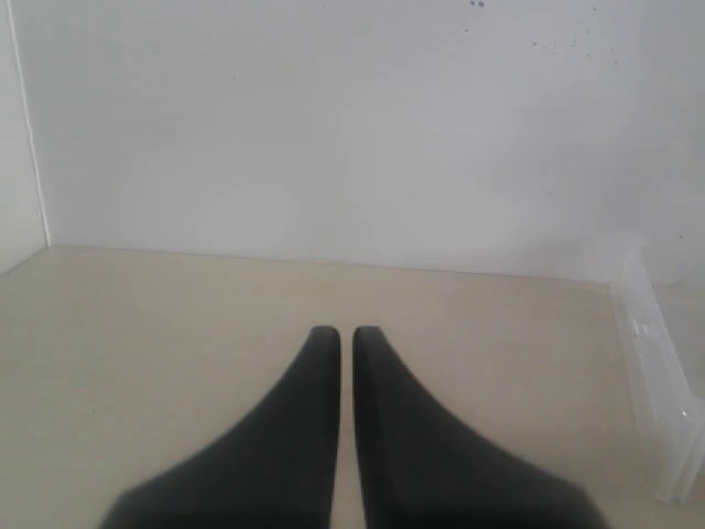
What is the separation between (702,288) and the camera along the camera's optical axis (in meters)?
0.624

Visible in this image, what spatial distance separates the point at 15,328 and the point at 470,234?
1.586 ft

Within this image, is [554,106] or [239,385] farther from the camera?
[554,106]

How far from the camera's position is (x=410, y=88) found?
22.46 inches

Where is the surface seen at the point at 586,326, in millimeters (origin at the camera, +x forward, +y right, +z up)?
(563, 243, -89)

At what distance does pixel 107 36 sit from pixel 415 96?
1.110 ft

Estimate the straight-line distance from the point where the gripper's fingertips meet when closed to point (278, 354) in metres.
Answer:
0.395

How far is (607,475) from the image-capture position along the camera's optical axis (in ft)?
1.258

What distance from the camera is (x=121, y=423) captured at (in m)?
0.415

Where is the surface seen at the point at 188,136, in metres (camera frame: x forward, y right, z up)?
(0.621, -0.184, 0.119)

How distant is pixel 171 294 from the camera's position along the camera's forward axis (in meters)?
0.600

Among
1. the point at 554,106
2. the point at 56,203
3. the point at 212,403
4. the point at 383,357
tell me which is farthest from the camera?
the point at 56,203

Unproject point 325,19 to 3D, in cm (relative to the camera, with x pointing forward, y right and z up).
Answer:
(55.3, -2.5, 22.4)

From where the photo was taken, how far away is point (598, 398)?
18.09 inches

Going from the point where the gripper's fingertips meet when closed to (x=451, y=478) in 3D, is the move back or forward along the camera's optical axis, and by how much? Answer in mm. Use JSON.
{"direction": "back", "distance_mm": 60}

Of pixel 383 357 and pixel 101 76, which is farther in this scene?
pixel 101 76

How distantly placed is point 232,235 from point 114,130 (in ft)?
0.591

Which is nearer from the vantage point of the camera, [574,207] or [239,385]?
[239,385]

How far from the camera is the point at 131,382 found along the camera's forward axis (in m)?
0.459

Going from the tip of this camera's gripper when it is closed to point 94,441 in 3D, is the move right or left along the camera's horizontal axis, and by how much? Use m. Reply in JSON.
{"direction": "left", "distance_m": 0.188}

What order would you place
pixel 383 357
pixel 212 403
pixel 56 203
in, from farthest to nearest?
pixel 56 203 > pixel 212 403 > pixel 383 357

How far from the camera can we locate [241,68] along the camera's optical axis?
58.2 centimetres

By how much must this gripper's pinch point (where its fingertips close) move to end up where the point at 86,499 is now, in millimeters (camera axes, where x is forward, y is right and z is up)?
(231, -171, -134)

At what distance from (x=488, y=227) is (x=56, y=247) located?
1.790 feet

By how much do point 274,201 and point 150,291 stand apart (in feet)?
0.564

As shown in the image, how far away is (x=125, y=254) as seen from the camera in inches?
27.31
